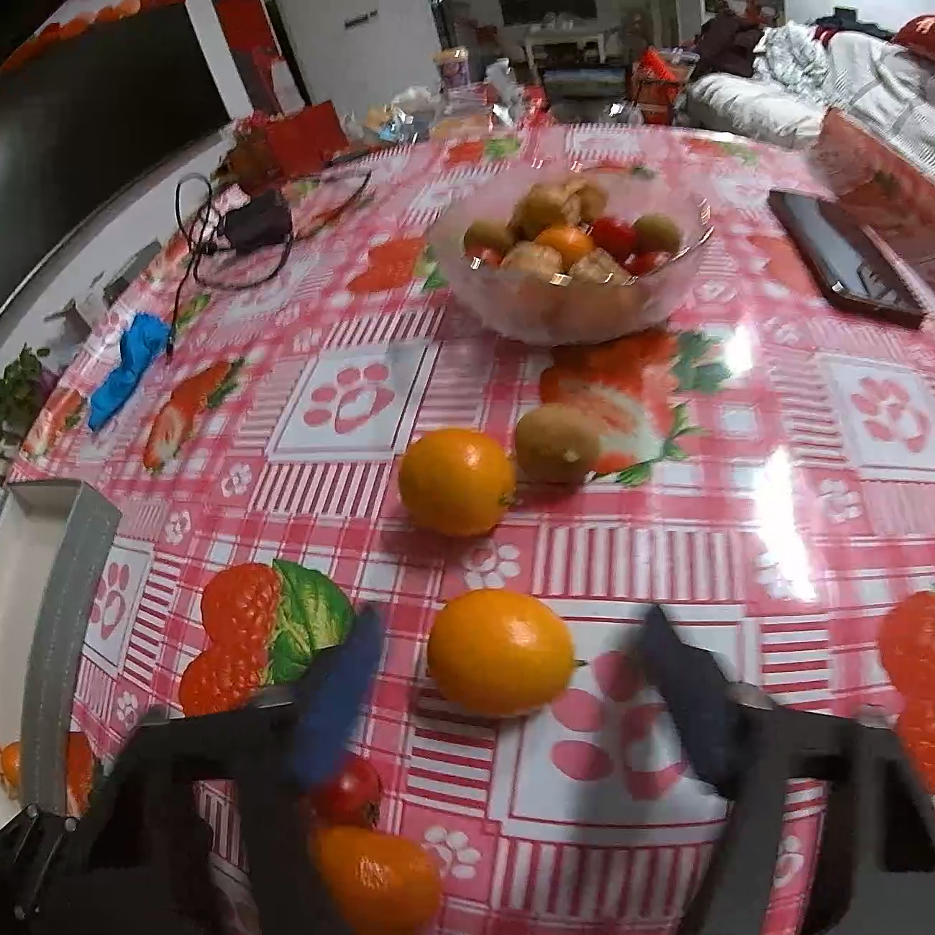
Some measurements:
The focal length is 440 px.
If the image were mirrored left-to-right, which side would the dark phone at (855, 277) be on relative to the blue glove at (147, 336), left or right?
left
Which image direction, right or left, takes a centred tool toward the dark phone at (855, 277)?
right
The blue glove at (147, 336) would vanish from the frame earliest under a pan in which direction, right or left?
right
